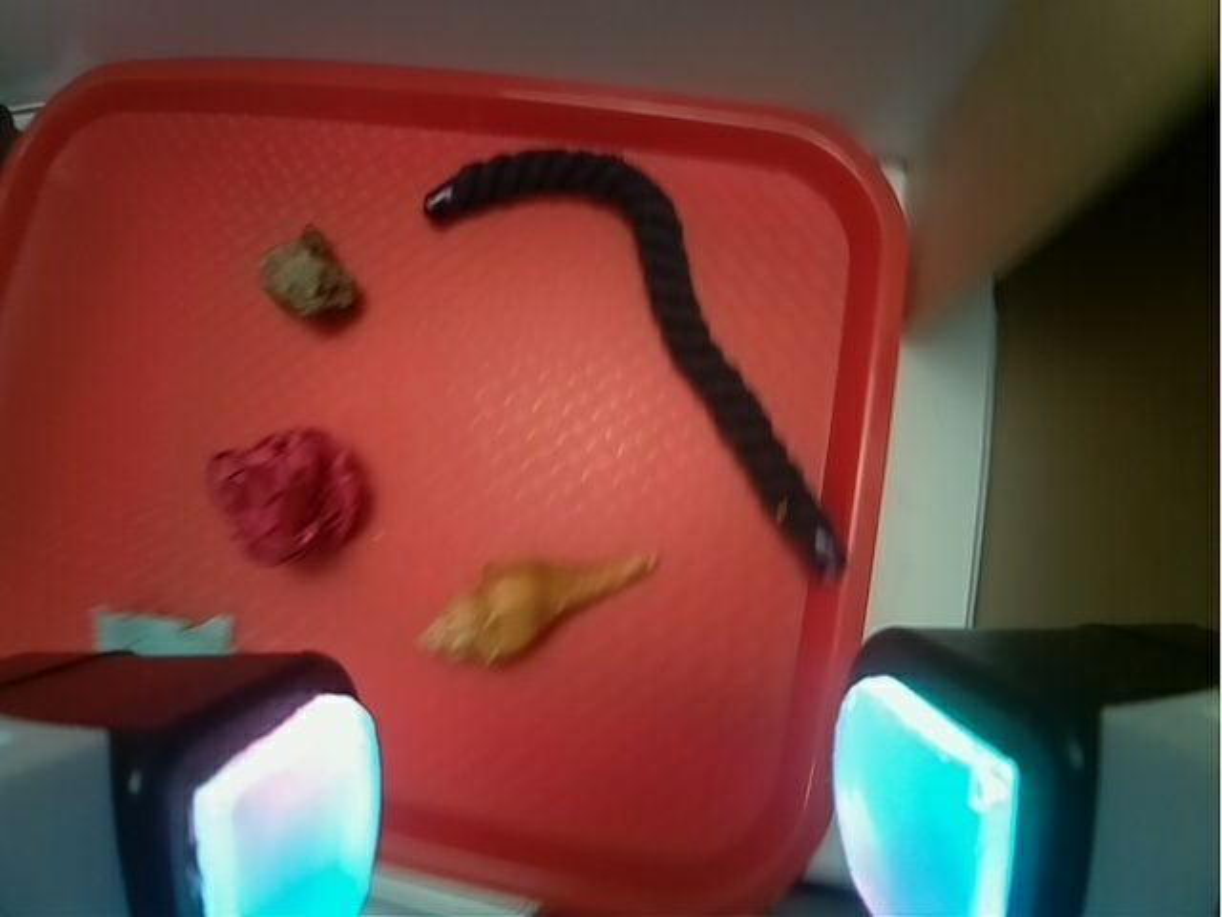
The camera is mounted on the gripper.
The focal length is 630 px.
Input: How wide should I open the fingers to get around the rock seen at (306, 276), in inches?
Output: 1.1 in.
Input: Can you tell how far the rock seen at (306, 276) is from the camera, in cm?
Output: 22.7 cm.
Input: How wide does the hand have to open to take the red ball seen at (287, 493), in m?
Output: 0.050 m.
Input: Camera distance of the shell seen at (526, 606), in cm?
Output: 21.1 cm.
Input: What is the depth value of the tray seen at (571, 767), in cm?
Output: 22.7 cm.
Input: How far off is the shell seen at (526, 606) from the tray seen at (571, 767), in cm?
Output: 6.6 cm.
